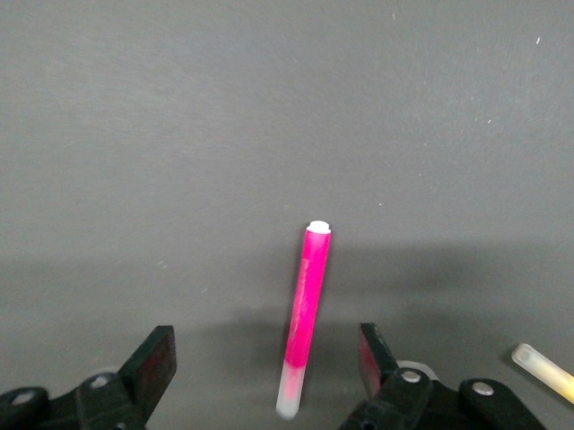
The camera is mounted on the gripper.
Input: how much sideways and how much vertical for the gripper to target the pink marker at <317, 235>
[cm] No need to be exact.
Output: right: 3 centimetres; up: 5 centimetres
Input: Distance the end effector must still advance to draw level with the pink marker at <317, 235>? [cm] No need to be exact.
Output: ~6 centimetres
